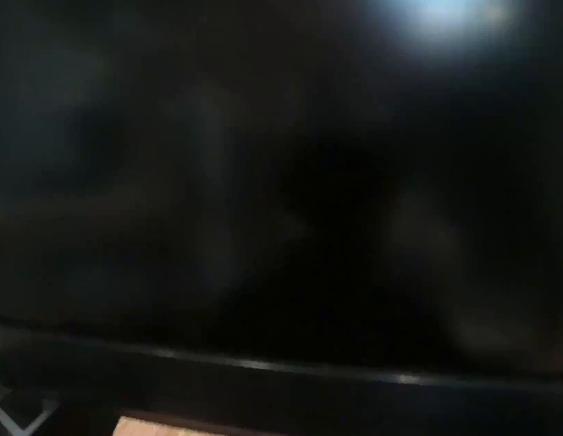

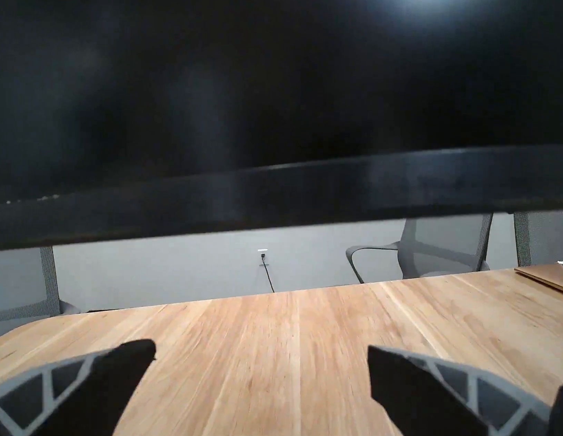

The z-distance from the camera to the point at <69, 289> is 224.3 cm.
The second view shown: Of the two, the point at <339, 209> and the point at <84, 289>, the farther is the point at <84, 289>.
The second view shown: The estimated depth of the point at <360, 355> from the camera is 40.9 cm.
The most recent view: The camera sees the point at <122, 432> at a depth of 28.3 cm.
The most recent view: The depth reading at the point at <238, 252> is 243.8 cm.
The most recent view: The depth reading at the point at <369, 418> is 28.9 cm.
